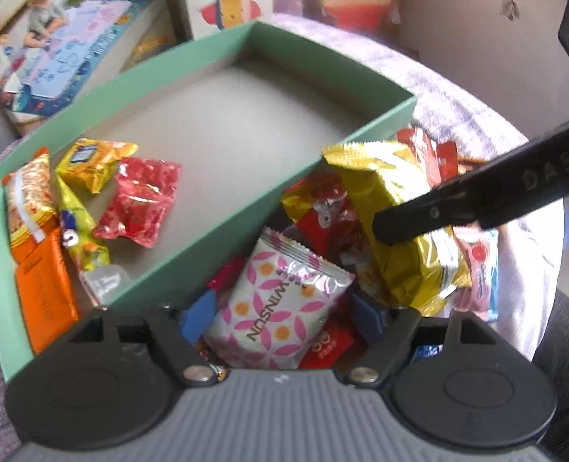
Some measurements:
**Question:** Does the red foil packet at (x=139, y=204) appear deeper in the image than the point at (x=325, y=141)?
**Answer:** No.

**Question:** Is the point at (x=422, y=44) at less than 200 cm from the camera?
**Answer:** Yes.

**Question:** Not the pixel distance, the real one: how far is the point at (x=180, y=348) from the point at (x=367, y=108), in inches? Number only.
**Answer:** 10.5

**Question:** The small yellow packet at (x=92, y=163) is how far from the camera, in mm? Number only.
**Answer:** 208

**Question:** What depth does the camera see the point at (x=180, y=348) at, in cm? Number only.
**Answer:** 7.1

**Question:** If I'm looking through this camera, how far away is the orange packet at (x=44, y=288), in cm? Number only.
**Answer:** 15.1

